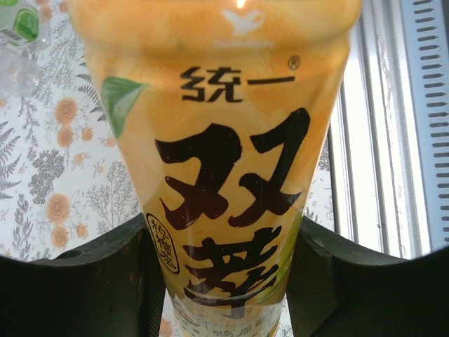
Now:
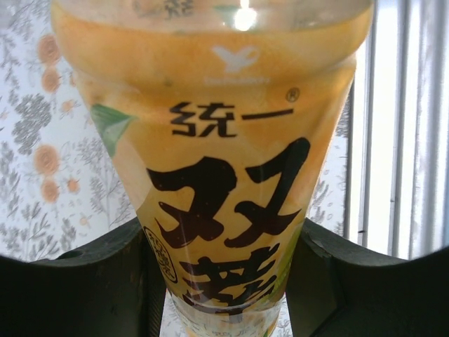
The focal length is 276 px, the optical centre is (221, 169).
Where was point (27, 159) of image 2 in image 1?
[40, 208]
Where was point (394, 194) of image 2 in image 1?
[380, 221]
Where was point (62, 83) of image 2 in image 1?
[75, 138]
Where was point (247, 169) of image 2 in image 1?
moved
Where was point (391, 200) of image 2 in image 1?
[378, 226]
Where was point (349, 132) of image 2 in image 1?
[330, 165]
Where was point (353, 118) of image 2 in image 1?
[333, 153]
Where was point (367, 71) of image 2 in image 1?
[340, 112]
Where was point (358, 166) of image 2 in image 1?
[342, 195]
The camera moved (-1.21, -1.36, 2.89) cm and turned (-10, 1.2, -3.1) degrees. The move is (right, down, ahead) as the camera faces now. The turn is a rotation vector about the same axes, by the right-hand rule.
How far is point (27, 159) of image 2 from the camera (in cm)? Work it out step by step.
Same point in image 1: (40, 208)
Lens distortion: small
Corrected for the turn = (40, 208) rotated by (10, -1.2, 3.1) degrees = (32, 150)
Disparity in y = 150 - 159 = -9 px, too small to triangulate
Depth ≈ 37.6 cm
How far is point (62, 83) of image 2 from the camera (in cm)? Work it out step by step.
Same point in image 1: (75, 138)
Lens distortion: small
Corrected for the turn = (75, 138) rotated by (10, -1.2, 3.1) degrees = (65, 78)
Disparity in y = 78 - 83 = -5 px, too small to triangulate
Depth ≈ 35.8 cm
